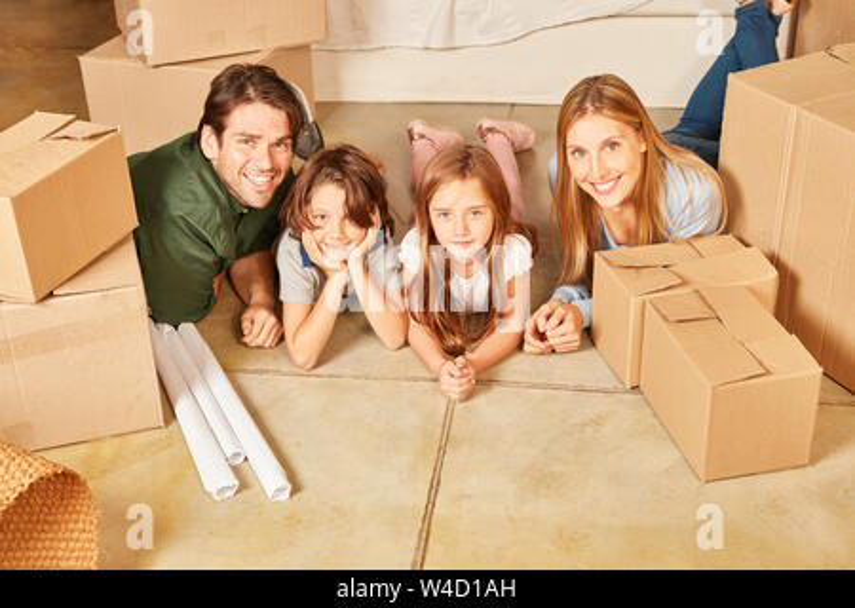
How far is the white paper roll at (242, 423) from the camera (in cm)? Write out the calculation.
Opposite edges: (186, 323), (285, 499)
Physical size ≈ 32.4 cm
Apparent size = √((285 - 186)² + (499 - 323)²) = 202 px
Focal length ≈ 990 px
Depth = focal length × physical size / apparent size = 990 × 32.4 / 202 = 158.8 cm
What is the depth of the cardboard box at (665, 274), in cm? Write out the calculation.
Opposite edges: (592, 309), (775, 309)
Physical size ≈ 30.8 cm
Apparent size = 775 - 592 = 183 px
Depth = focal length × physical size / apparent size = 990 × 30.8 / 183 = 166.6 cm
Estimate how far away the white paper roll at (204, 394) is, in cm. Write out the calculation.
Opposite edges: (159, 323), (239, 463)
Physical size ≈ 26.9 cm
Apparent size = √((239 - 159)² + (463 - 323)²) = 161 px
Depth = focal length × physical size / apparent size = 990 × 26.9 / 161 = 165.4 cm
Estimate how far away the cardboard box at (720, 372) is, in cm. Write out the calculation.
Opposite edges: (730, 285), (730, 478)
Physical size ≈ 28.2 cm
Apparent size = 478 - 285 = 193 px
Depth = focal length × physical size / apparent size = 990 × 28.2 / 193 = 144.7 cm
